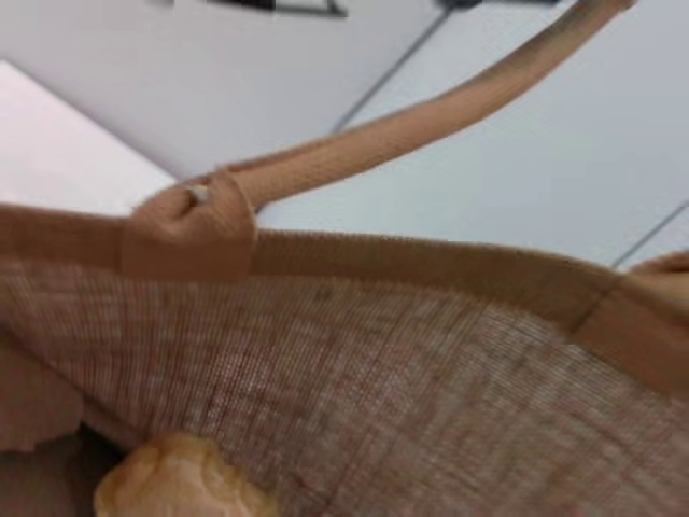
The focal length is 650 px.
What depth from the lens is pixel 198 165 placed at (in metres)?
0.766

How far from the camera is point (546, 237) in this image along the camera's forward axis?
55.3 centimetres

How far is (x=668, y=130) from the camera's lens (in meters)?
0.493

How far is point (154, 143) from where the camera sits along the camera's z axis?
753mm

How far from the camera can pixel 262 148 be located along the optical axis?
73.8 cm

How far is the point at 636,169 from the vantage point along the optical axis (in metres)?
0.510
